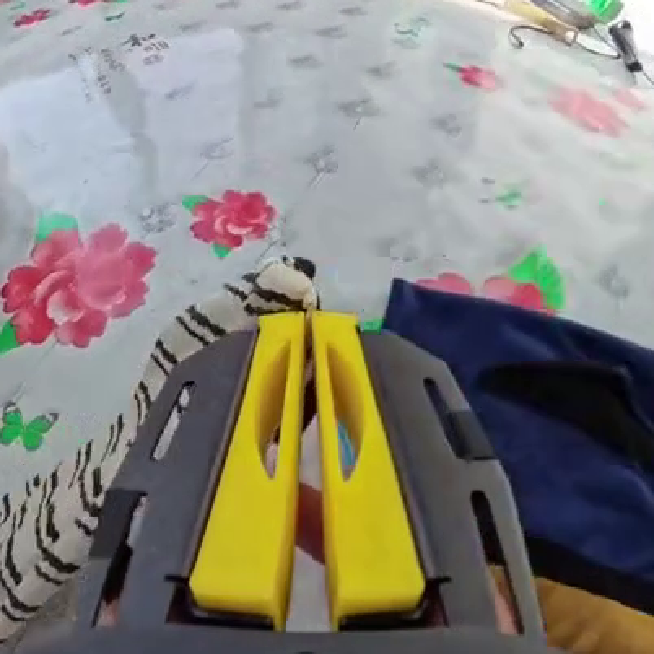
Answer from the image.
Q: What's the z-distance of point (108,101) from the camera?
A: 481 mm, roughly.
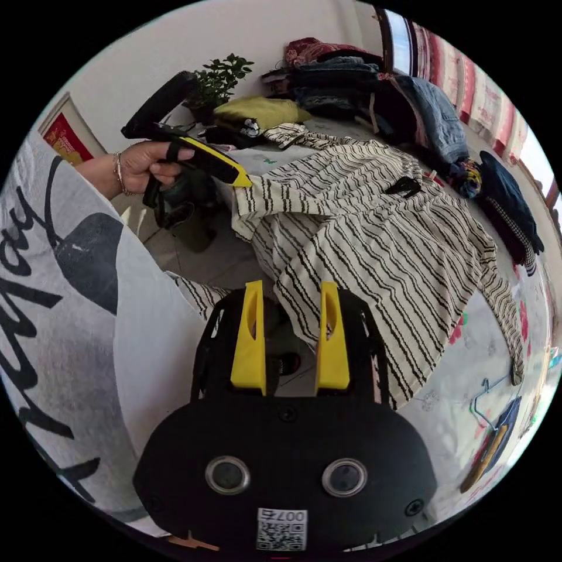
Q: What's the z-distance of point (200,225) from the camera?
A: 1183 mm, roughly.
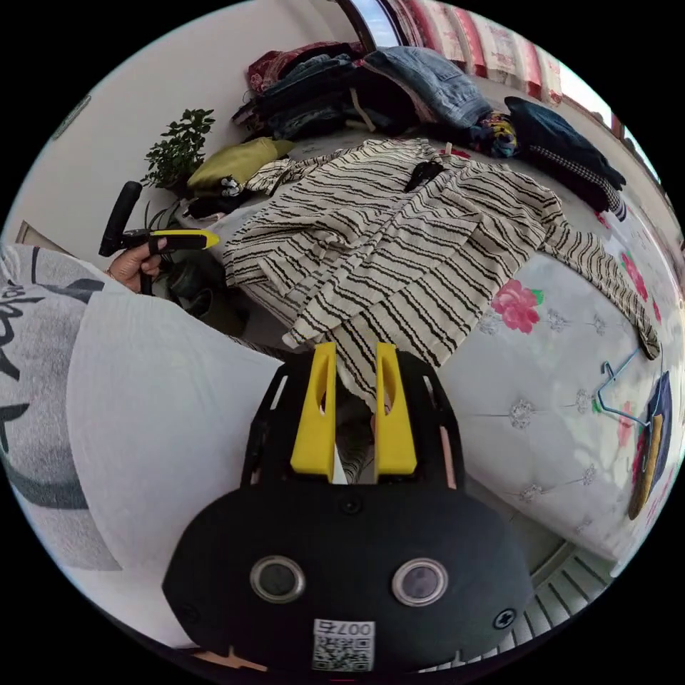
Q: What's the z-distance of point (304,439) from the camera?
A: 67 mm, roughly.
